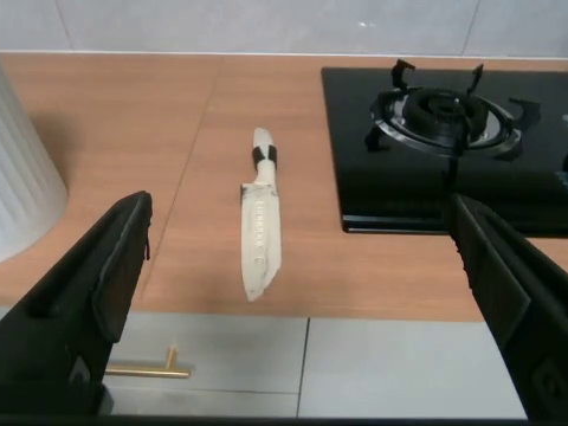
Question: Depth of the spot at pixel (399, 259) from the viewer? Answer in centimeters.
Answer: It's 41 cm away.

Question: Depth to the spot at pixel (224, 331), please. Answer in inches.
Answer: It's about 15 in away.

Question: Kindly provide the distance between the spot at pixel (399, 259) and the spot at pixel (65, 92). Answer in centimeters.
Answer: I'd say 58 cm.

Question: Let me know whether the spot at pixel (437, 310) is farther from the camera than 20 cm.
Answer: yes

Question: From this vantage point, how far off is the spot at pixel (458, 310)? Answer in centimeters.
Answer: Depth: 37 cm.

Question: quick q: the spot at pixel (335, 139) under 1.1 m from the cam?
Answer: yes

